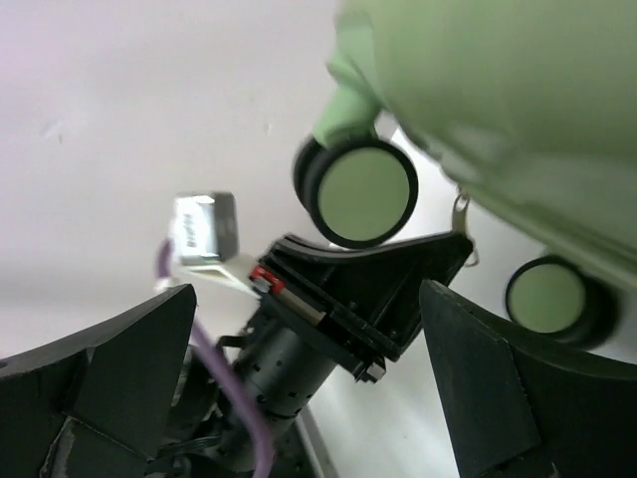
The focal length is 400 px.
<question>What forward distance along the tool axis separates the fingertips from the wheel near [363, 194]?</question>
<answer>About 52 millimeters along the axis.</answer>
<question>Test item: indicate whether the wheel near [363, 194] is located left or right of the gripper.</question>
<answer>Looks like right.</answer>
